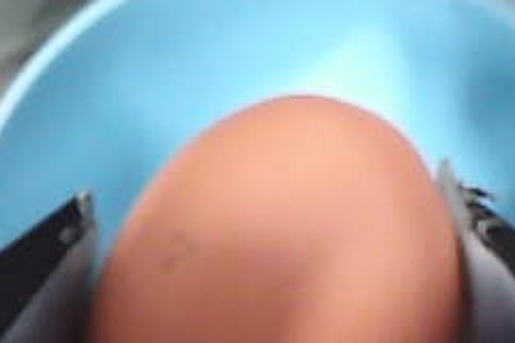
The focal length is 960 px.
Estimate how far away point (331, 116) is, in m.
0.116
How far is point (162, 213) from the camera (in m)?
0.110
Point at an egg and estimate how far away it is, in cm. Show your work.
Location: (277, 311)
Opposite edges: (85, 341), (462, 293)
Size in the image = sqrt((462 - 85)^2 + (341 - 293)^2) = 380 px
Physical size: about 4.2 cm
Distance = focal length * physical size / size in the image = 960 * 4.2 / 380 = 10.6 cm
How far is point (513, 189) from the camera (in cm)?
17.6
